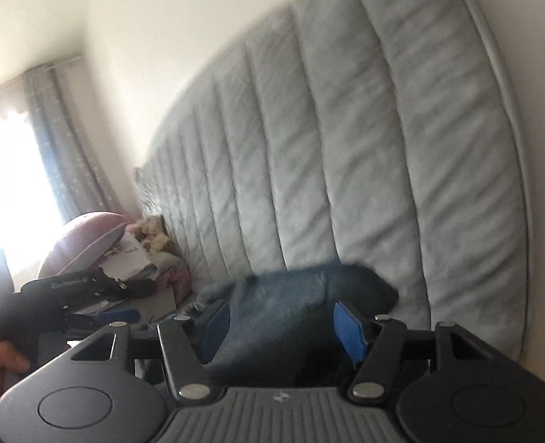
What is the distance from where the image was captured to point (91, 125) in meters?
2.218

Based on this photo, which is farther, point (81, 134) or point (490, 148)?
point (81, 134)

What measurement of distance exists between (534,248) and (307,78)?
0.374 m

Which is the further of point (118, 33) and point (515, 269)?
point (118, 33)

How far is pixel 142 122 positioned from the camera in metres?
1.331

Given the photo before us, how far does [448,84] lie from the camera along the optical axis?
0.237m

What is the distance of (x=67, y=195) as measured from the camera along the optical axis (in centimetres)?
208.7

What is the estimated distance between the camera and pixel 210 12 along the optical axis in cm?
61.0

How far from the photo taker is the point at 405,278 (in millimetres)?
337

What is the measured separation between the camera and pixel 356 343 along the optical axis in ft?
0.308

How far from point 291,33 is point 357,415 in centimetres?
49.6

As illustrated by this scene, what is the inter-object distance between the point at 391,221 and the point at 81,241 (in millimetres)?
913

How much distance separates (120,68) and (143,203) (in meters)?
0.809

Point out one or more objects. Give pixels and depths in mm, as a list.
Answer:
- grey curtain (64, 156): 2066 mm

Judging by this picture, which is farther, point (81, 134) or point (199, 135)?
point (81, 134)

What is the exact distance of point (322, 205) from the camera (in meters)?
0.425

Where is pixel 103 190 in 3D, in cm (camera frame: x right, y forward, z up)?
(-149.6, 230.1, 28.4)

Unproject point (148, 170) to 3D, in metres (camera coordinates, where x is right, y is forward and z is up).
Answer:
(-0.599, 1.318, 0.248)
